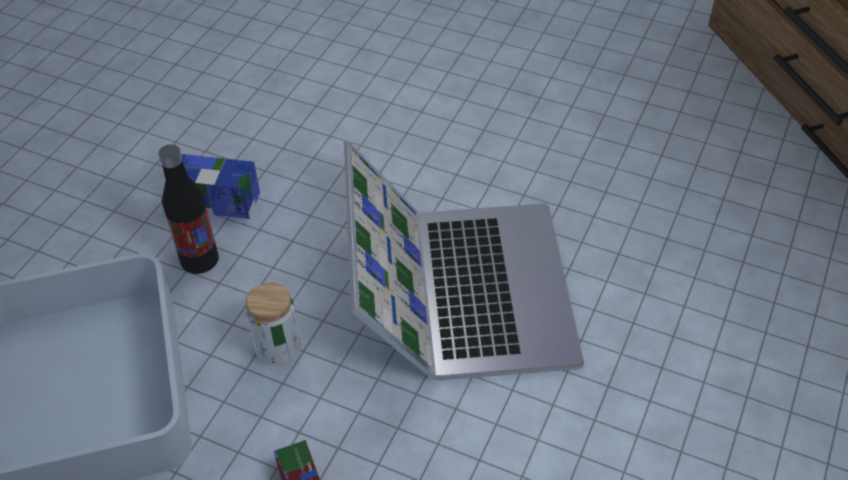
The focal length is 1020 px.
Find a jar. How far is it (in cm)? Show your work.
Pixel: (273, 323)
Endpoints: (250, 328), (295, 319)
Apparent size = sqrt((295 - 250)^2 + (328 - 319)^2) = 46 px
Actual size: about 6.2 cm
Distance = focal length * actual size / apparent size = 1020 * 6.2 / 46 = 137.5 cm
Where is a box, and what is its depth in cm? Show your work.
Pixel: (225, 184)
Endpoints: (216, 214), (222, 158)
Apparent size = sqrt((222 - 216)^2 + (214 - 158)^2) = 56 px
Actual size: about 9.0 cm
Distance = focal length * actual size / apparent size = 1020 * 9.0 / 56 = 163.9 cm
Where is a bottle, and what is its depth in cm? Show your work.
Pixel: (187, 215)
Endpoints: (165, 214), (204, 203)
Apparent size = sqrt((204 - 165)^2 + (214 - 203)^2) = 41 px
Actual size: about 5.8 cm
Distance = focal length * actual size / apparent size = 1020 * 5.8 / 41 = 144.3 cm
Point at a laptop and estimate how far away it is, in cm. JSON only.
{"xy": [458, 282], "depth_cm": 154.3}
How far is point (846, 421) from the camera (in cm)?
138.5
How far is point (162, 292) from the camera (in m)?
1.45
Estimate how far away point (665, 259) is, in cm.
158.1
